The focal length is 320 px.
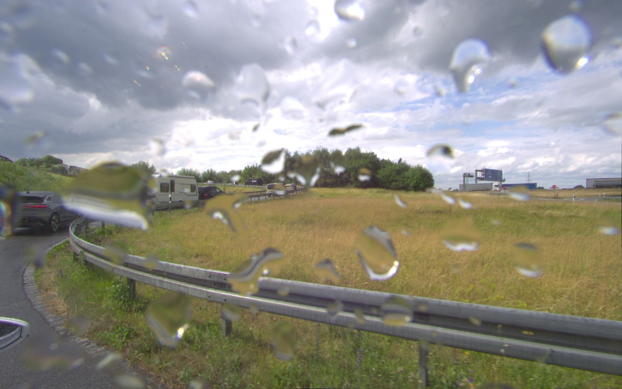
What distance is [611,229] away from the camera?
17.8 meters

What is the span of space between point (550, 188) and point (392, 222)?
6416 centimetres

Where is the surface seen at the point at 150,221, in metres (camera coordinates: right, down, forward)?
(-7.64, 0.97, 15.13)

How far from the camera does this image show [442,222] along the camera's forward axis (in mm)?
21907

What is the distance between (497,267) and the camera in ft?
26.9

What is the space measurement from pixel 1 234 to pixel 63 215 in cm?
203

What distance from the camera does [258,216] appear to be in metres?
20.9

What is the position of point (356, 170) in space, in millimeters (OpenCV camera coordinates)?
(11311, -7261, 79867)

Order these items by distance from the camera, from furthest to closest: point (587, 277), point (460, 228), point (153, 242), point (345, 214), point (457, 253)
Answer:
point (345, 214), point (460, 228), point (153, 242), point (457, 253), point (587, 277)

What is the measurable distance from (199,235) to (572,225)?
71.1ft

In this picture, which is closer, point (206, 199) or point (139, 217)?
point (139, 217)

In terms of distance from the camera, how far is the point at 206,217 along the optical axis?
61.6 ft

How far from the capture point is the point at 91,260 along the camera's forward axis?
202 inches

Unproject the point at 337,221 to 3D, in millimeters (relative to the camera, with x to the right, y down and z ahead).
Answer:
(1728, 1348, 21158)

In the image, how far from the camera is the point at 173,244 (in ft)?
33.9

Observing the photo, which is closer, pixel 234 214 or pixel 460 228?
pixel 460 228

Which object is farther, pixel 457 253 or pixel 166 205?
pixel 166 205

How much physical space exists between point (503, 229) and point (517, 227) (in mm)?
1839

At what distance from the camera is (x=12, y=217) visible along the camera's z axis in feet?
36.5

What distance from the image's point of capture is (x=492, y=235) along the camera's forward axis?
17.2 m

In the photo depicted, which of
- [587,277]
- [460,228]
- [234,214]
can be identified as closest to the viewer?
[587,277]

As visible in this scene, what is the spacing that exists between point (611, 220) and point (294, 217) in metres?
20.4

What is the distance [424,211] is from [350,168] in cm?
5512
